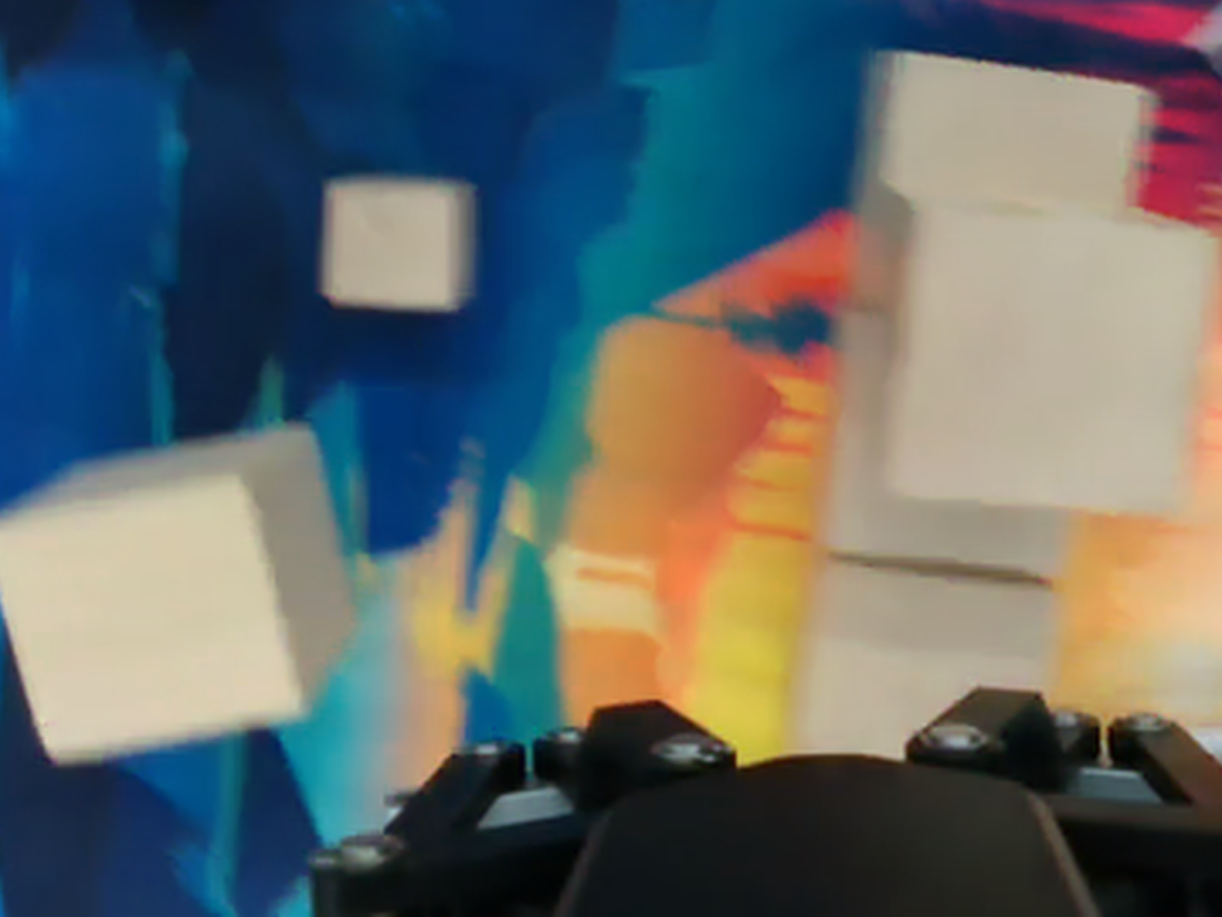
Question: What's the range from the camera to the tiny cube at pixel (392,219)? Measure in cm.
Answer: Approx. 37.5cm

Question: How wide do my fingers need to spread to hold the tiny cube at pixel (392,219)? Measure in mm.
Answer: Approx. 35mm

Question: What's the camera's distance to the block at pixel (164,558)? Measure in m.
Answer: Approx. 0.356m

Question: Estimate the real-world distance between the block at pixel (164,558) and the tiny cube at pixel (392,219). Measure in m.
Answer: Approx. 0.095m

